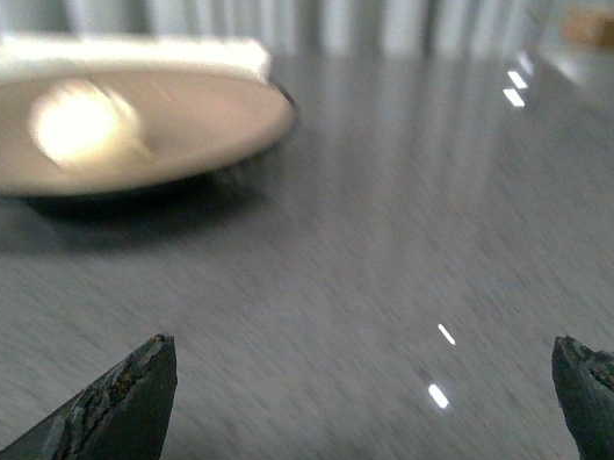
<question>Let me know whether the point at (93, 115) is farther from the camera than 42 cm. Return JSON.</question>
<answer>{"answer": false}</answer>
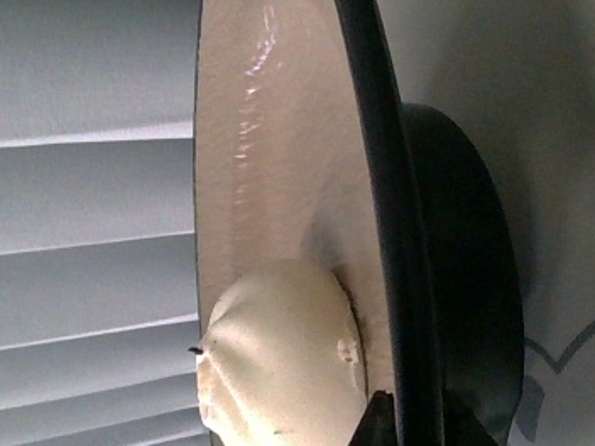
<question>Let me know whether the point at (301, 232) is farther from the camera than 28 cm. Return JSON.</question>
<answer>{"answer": false}</answer>
